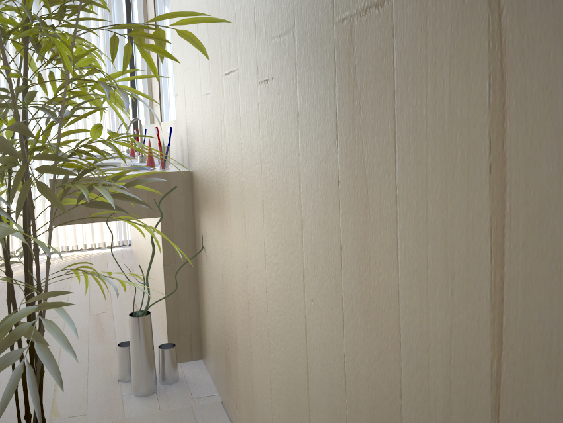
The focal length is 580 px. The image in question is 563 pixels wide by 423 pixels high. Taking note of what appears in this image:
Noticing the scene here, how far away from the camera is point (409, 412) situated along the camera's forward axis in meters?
0.77

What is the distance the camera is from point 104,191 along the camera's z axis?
40.4 inches

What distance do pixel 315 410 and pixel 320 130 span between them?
1.73 ft

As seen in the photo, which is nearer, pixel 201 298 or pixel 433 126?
pixel 433 126

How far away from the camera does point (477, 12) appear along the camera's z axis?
1.84 ft

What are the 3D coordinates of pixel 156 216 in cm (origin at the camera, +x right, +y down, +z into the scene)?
(-49, 2, 229)

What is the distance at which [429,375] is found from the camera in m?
0.71

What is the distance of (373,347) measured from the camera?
2.81ft

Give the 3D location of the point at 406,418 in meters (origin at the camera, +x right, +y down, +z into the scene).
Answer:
(0.16, 0.27, 0.78)

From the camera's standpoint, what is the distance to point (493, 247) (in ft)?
1.89

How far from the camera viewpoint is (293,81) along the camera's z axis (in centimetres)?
108

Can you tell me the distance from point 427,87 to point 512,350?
0.29m

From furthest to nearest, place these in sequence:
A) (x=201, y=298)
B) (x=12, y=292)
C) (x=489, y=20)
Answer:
(x=201, y=298) > (x=12, y=292) > (x=489, y=20)

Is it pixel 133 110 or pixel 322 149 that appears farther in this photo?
pixel 133 110

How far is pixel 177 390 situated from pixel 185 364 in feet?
0.78

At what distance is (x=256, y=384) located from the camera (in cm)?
155

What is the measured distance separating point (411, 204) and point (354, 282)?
0.73 feet

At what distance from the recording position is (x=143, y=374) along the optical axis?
6.88 ft

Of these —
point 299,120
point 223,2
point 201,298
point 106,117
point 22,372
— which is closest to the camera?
point 22,372

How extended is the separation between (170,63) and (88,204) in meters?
1.73

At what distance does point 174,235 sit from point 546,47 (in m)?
1.96

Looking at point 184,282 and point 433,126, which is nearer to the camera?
point 433,126

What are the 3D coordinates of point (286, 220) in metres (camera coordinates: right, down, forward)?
(0.01, 0.02, 1.19)
